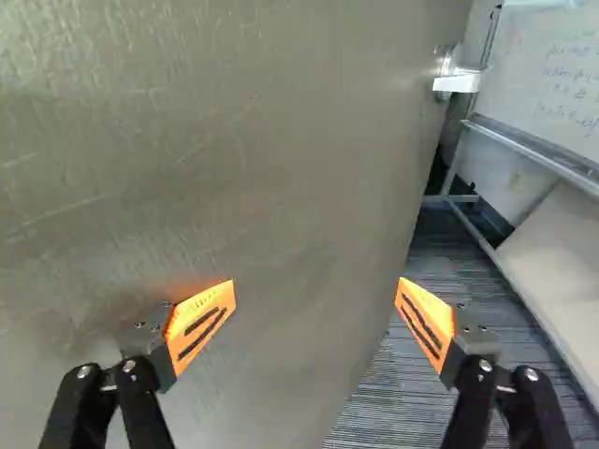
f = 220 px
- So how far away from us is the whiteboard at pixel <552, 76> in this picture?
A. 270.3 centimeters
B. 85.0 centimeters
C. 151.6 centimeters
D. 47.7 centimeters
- B
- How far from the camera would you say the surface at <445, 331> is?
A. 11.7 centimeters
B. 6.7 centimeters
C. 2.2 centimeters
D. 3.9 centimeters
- A
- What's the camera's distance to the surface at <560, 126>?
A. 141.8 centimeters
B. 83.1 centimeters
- B
